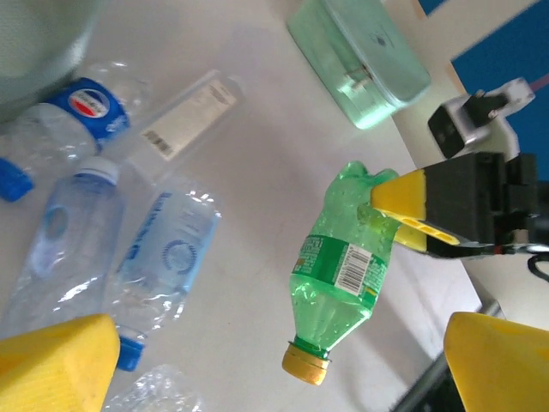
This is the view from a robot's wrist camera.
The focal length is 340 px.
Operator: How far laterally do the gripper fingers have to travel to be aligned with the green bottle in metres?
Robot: right: 0.039 m
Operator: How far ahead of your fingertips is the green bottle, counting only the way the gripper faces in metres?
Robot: approximately 0.111 m
